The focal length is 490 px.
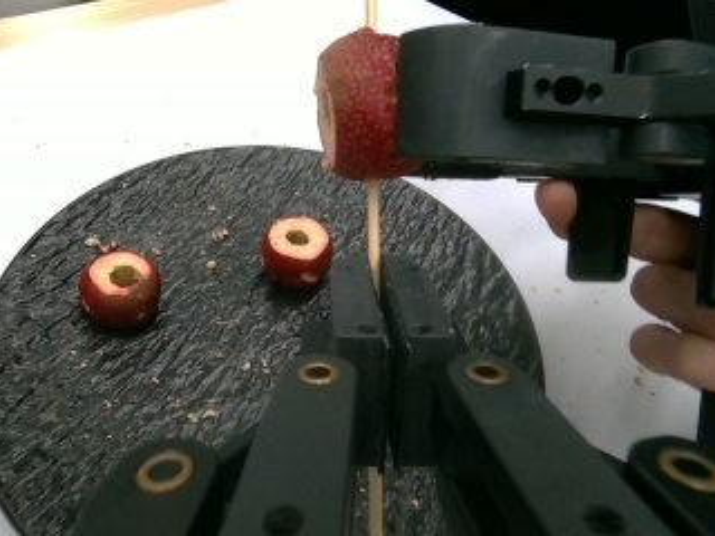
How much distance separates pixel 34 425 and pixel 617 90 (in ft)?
0.588

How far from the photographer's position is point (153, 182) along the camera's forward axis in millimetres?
225

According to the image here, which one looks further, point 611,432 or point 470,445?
point 611,432

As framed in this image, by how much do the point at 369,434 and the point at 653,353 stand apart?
11.0 cm

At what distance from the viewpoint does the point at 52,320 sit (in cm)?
17.1

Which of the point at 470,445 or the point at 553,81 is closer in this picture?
the point at 470,445

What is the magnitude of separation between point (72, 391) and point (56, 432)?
15 mm

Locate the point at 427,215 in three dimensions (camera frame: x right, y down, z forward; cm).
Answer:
(3.4, -2.6, 24.4)

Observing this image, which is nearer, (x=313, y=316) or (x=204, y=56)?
(x=313, y=316)

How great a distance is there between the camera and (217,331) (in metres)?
0.190

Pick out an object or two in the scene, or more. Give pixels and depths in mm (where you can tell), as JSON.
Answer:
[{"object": "thin wooden skewer", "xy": [372, 219]}, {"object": "plate", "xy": [186, 211], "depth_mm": 225}]

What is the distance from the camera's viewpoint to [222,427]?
164 millimetres

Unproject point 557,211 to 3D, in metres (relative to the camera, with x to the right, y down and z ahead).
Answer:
(0.059, -0.017, 0.147)

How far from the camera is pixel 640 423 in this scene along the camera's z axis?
0.210 meters

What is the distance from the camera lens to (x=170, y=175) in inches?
9.07

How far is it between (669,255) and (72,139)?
11.39 inches

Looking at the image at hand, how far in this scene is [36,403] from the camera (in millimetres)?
149

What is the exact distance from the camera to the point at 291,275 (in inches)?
7.99
